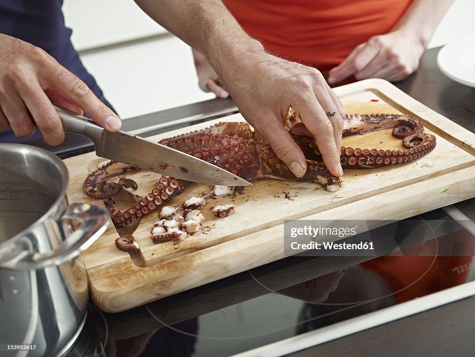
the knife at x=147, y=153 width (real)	4.0cm
